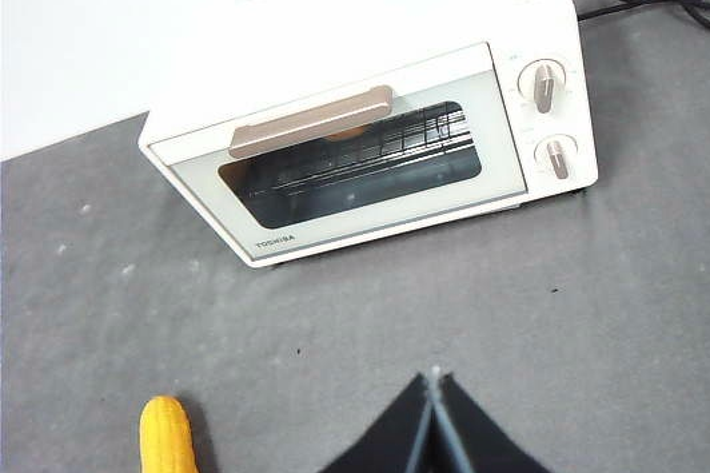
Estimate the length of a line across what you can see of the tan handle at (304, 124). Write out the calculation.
Actual size ≈ 13.0 cm
Edge pixels: (230, 146), (391, 99)
Size in the image = √((391 - 230)² + (146 - 99)²) = 168 px
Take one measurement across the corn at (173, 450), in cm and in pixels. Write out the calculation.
Actual size ≈ 4.2 cm
Edge pixels: (140, 450), (192, 450)
Size in the image = 192 - 140 = 52 px
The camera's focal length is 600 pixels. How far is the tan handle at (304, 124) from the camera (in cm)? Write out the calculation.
Depth = focal length × actual size / size in the image = 600 × 13.0 / 168 = 46.4 cm
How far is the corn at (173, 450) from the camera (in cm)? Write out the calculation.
Depth = focal length × actual size / size in the image = 600 × 4.2 / 52 = 48.5 cm
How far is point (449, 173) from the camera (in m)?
0.54
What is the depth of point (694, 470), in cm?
41.2
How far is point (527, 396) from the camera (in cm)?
47.9
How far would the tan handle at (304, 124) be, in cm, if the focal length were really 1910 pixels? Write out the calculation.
Depth = focal length × actual size / size in the image = 1910 × 13.0 / 168 = 147.8 cm
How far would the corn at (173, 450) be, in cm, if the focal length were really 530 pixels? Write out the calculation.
Depth = focal length × actual size / size in the image = 530 × 4.2 / 52 = 42.8 cm
